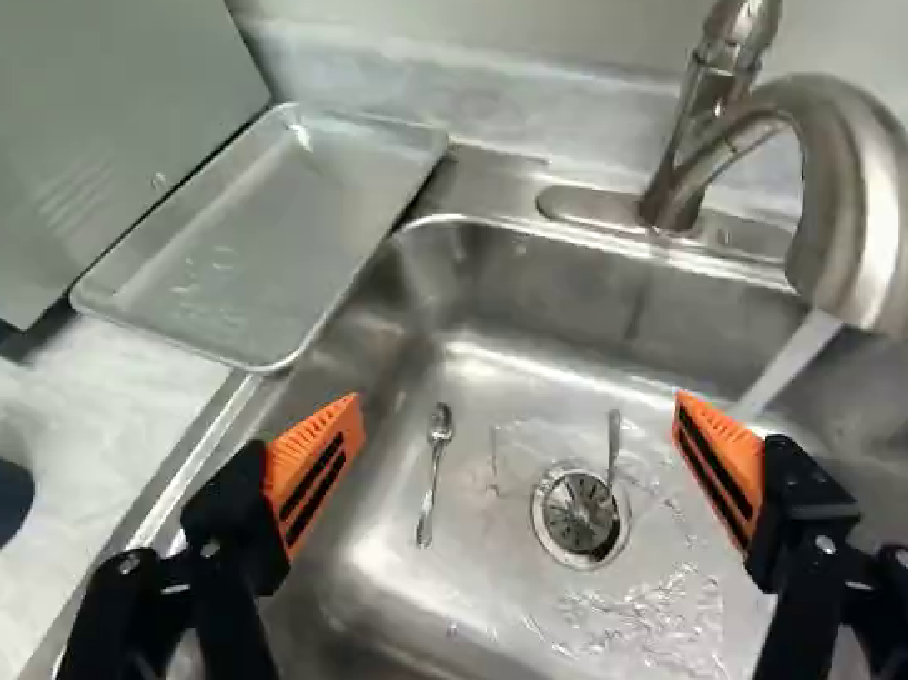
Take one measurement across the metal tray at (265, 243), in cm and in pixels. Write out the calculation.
True size ≈ 31.8 cm
Edges: (169, 338), (392, 121)
Size in the image = sqrt((392 - 169)^2 + (338 - 121)^2) = 311 px
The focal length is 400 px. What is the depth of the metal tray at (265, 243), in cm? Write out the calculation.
Distance = focal length * true size / size in the image = 400 * 31.8 / 311 = 40.9 cm
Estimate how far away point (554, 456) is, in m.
0.49
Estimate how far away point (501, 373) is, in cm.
53.3
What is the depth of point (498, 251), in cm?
43.4
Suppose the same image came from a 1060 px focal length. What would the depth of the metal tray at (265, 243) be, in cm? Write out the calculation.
Distance = focal length * true size / size in the image = 1060 * 31.8 / 311 = 108.4 cm
